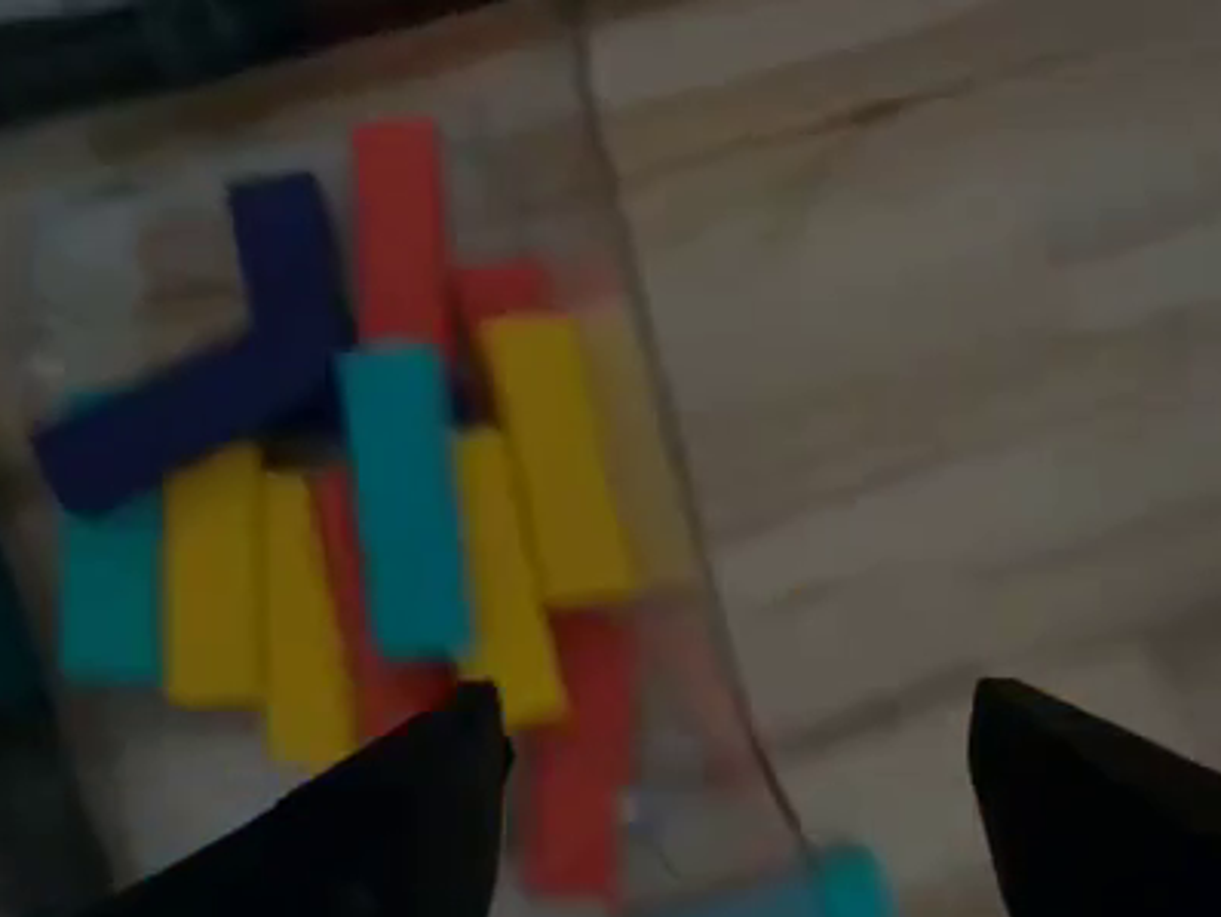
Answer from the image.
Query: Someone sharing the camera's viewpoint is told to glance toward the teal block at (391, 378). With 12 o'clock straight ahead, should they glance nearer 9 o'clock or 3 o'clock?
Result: 9 o'clock
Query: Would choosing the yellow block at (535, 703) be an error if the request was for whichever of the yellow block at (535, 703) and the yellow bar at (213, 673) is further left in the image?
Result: yes
